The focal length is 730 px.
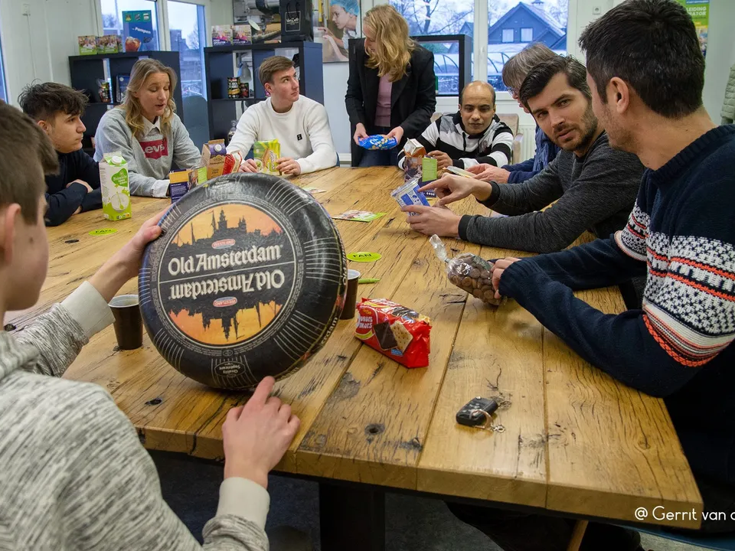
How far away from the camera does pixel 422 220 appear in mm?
2382

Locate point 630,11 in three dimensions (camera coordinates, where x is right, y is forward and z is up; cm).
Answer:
(49, 138, 49)

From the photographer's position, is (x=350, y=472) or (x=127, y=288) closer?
(x=350, y=472)

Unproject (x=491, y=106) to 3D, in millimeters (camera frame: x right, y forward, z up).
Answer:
(713, 4237, 971)

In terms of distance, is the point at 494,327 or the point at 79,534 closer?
the point at 79,534

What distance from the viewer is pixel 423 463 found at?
101 centimetres

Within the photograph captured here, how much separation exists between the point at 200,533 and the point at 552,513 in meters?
1.48

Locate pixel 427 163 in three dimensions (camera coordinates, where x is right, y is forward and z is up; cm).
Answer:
(27, 329, 50)

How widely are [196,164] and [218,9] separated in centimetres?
476

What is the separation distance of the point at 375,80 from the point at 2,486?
443 cm

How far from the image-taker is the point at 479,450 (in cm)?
105

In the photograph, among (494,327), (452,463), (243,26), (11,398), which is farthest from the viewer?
(243,26)

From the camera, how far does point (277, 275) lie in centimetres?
113

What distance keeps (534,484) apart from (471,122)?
348cm

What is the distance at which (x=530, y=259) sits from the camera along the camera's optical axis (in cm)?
167

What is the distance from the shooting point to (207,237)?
116cm

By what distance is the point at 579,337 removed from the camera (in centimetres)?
134

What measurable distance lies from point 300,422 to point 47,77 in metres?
5.89

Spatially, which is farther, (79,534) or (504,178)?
(504,178)

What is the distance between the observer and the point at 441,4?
24.0ft

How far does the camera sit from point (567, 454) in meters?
1.03

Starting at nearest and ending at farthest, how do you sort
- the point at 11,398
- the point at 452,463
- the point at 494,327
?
1. the point at 11,398
2. the point at 452,463
3. the point at 494,327

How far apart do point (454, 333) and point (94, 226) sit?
1710 mm
